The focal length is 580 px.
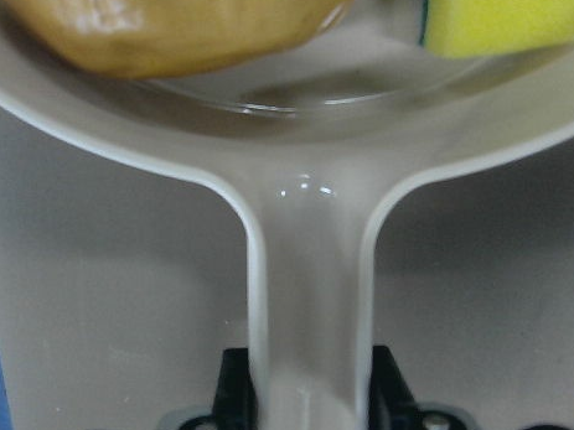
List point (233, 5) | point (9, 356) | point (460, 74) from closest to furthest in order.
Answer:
point (233, 5) → point (460, 74) → point (9, 356)

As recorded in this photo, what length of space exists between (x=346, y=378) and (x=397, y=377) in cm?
1.4

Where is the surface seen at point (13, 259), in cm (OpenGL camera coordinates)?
(-9.8, -1.6, -20.3)

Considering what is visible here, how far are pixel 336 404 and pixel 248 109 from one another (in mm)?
95

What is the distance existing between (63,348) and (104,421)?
34 millimetres

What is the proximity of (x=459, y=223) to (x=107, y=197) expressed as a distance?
4.85 inches

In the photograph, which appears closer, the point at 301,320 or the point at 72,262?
the point at 301,320

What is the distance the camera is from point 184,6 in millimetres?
130

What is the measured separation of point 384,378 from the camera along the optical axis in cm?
13.6

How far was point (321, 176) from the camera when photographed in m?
0.150

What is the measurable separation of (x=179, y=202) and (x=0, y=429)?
118mm

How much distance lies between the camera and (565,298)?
0.216 meters

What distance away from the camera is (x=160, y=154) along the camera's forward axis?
13.4cm

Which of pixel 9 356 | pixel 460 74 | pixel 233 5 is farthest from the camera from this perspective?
pixel 9 356

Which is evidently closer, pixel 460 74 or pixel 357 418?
pixel 357 418

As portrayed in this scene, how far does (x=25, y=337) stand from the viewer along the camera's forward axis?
8.29 inches

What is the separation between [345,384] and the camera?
0.144 meters

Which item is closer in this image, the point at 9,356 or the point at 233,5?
the point at 233,5

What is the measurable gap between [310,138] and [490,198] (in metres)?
0.074

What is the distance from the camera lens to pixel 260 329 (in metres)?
0.140

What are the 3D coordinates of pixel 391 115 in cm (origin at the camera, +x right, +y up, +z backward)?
(3.2, 3.1, -18.2)

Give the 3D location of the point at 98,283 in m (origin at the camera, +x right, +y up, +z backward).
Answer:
(-0.068, -0.025, -0.206)

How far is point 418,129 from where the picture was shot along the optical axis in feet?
0.542
